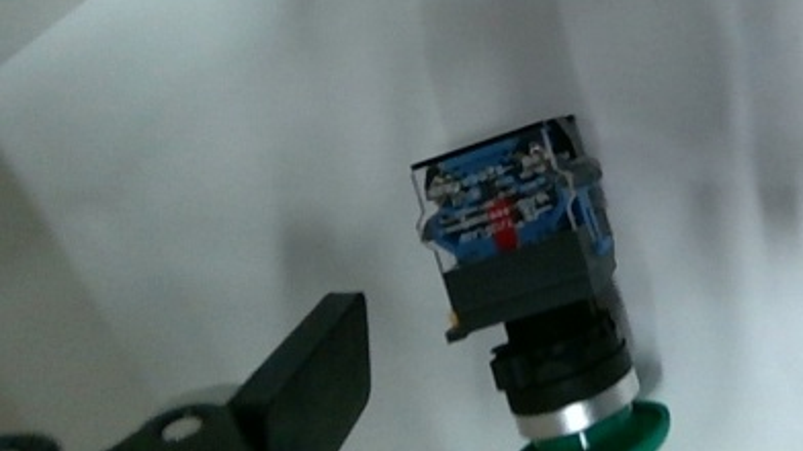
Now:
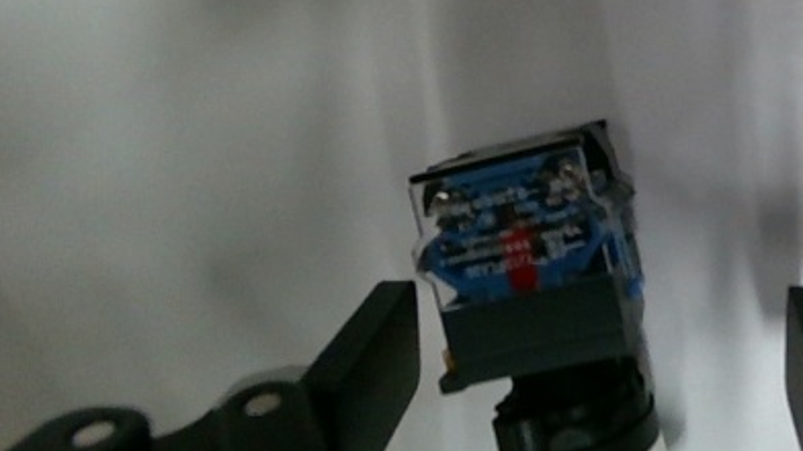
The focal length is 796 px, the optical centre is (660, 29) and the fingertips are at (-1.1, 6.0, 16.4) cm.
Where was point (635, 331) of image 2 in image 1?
[604, 281]
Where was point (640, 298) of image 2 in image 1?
[609, 255]
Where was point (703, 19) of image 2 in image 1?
[653, 33]
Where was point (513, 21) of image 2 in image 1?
[494, 45]
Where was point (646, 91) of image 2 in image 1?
[608, 89]
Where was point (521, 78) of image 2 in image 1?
[506, 92]
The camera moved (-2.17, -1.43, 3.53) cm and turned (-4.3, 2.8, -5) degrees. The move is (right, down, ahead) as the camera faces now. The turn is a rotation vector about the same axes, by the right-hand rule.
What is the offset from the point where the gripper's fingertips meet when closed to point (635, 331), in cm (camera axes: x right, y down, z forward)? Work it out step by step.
Match in image 1: (604, 281)
Lens distortion: small
Corrected for the turn = (604, 281) rotated by (4.3, -2.8, 5) degrees = (547, 210)
Shift in y = 210 - 331 = -121 px
Pixels from centre = 210 - 29 = 181 px
Depth = (focal length * move down - pixels from centre * move ahead) / shift = (796 * (-1.43) - 181 * 3.53) / (-121) = (-1138.28 - 638.93) / (-121) = -1777.21 / (-121) = 14.7 cm
Right of the camera = (x - centre x) * depth / focal length = (635 - 660) * 14.7 / 796 = -0.5 cm
Down from the camera = (y - centre y) * depth / focal length = (331 - 29) * 14.7 / 796 = 5.6 cm
Offset = (right, down, depth) - fingertips = (-0.5, 5.6, 14.7) - (-1.1, 6.0, 16.4) = (0.6, -0.4, -1.7) cm
Between the fingers? yes
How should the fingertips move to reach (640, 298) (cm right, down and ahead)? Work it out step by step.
Match in image 1: (609, 255)
Lens distortion: small
Corrected for the turn = (609, 255) rotated by (4.3, -2.8, 5) degrees = (554, 186)
Shift in y = 186 - 298 = -112 px
Pixels from centre = 186 - 29 = 157 px
Depth = (focal length * move down - pixels from centre * move ahead) / shift = (796 * (-1.43) - 157 * 3.53) / (-112) = (-1138.28 - 554.21) / (-112) = -1692.49 / (-112) = 15.1 cm
Right of the camera = (x - centre x) * depth / focal length = (640 - 660) * 15.1 / 796 = -0.4 cm
Down from the camera = (y - centre y) * depth / focal length = (298 - 29) * 15.1 / 796 = 5.1 cm
Offset = (right, down, depth) - fingertips = (-0.4, 5.1, 15.1) - (-1.1, 6.0, 16.4) = (0.7, -0.9, -1.3) cm
Between the fingers? yes
